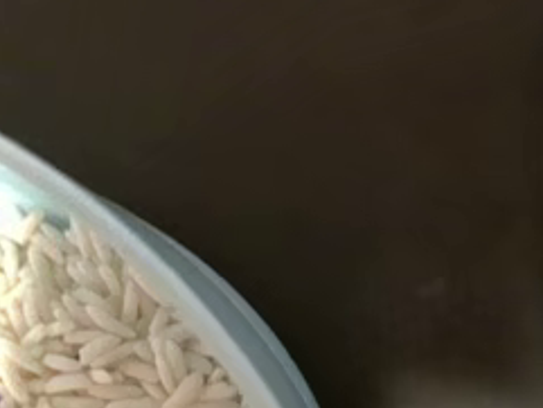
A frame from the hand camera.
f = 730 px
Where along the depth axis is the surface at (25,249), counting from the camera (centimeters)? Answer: about 10.1 centimeters
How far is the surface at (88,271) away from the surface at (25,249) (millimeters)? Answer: about 9 millimeters
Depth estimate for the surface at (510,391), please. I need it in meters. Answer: about 0.100 meters
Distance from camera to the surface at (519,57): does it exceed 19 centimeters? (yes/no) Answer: no
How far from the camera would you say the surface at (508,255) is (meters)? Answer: about 0.098 meters
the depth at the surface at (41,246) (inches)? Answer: about 4.0 inches
